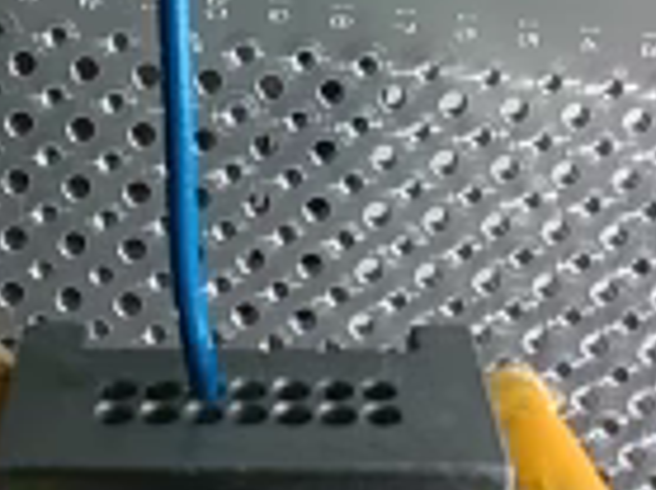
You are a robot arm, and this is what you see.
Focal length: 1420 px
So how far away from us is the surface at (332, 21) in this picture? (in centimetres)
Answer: roughly 45.1 cm
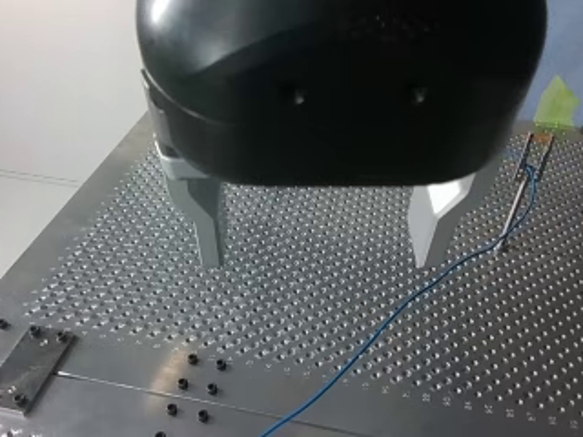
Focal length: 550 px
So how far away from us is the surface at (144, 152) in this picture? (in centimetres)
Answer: roughly 88.9 cm
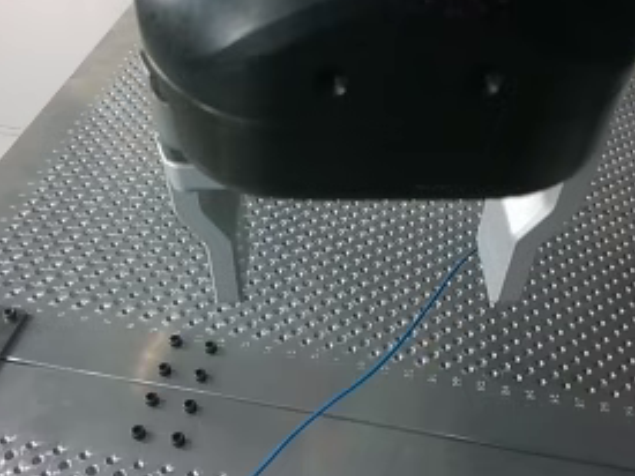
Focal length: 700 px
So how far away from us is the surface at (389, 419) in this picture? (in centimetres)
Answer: roughly 54.7 cm
